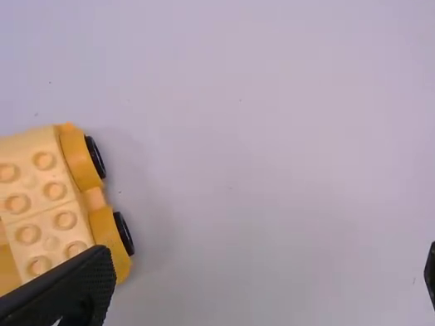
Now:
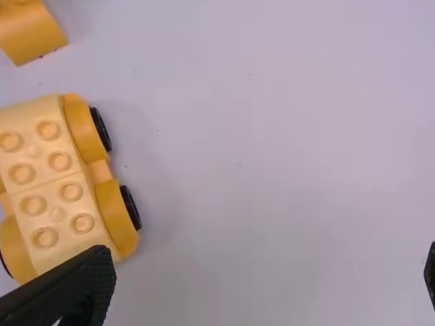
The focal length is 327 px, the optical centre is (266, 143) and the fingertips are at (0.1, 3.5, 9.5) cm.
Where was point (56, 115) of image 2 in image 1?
[52, 145]
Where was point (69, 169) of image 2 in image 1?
[63, 198]
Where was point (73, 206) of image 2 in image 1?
[67, 234]
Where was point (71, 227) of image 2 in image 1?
[65, 255]
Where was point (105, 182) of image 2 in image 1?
[99, 209]
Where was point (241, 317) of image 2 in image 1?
out of view
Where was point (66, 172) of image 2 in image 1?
[61, 201]
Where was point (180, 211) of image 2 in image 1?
[174, 236]
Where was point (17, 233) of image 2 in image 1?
[11, 263]
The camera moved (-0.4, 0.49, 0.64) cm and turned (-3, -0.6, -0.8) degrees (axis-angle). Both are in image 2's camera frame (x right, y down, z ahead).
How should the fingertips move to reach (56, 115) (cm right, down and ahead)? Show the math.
In image 1: (52, 145)
Lens distortion: small, but the point shifts too little to triangulate reliably
Estimated depth ≈ 15.8 cm
Right of the camera ≈ -10.3 cm
Down from the camera ≈ -1.3 cm
Offset = (right, down, depth) - fingertips = (-10.3, -1.3, 15.8) - (0.1, 3.5, 9.5) = (-10.4, -4.8, 6.3) cm
Would closing now pinch that exact spot? no
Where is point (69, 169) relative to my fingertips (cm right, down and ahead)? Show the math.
In image 1: (63, 198)
Lens distortion: small
With the camera's turn undone = (63, 198) rotated by (3, 0.6, 0.8) degrees = (69, 177)
Disparity in y = 177 - 169 = 8 px, too small to triangulate
Estimated depth ≈ 15.6 cm
Right of the camera = (x - centre x) × depth / focal length = (69 - 266) × 15.6 / 327 = -9.4 cm
Down from the camera = (y - centre y) × depth / focal length = (169 - 143) × 15.6 / 327 = 1.2 cm
Offset = (right, down, depth) - fingertips = (-9.4, 1.2, 15.6) - (0.1, 3.5, 9.5) = (-9.5, -2.3, 6.1) cm
Would closing now pinch that exact spot? no
